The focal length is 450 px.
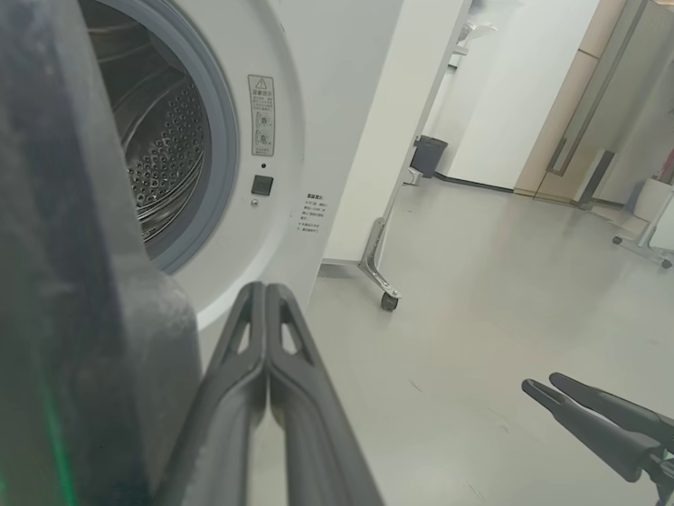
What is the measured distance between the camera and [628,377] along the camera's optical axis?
1.426m

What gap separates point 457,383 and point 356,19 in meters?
0.900

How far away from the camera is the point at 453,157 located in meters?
3.349

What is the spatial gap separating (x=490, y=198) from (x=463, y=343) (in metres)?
2.314

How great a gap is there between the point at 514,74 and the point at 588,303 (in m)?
1.894

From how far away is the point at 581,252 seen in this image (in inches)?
105.56

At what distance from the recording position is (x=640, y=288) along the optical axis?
92.52 inches

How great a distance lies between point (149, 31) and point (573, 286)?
2.082 meters

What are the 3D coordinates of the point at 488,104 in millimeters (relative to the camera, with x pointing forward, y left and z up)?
(3221, -1019, 1014)

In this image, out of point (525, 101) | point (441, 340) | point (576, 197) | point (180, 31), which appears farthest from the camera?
point (576, 197)

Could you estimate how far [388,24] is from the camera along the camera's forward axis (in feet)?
1.351

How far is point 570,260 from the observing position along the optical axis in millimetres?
2427

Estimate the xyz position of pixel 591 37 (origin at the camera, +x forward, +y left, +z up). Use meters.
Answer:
(3.271, -1.734, 1.482)

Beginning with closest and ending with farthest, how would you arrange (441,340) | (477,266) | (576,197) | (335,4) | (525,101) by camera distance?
1. (335,4)
2. (441,340)
3. (477,266)
4. (525,101)
5. (576,197)

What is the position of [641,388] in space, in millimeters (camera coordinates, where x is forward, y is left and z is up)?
(1394, -822, -369)

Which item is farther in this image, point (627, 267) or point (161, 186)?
point (627, 267)

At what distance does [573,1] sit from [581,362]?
8.795 feet

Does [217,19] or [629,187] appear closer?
[217,19]

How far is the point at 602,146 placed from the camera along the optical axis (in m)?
3.887

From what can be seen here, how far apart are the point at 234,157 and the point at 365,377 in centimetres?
70.4

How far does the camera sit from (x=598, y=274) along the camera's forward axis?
2331mm

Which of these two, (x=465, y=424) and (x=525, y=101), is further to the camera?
(x=525, y=101)

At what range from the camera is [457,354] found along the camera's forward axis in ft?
4.021
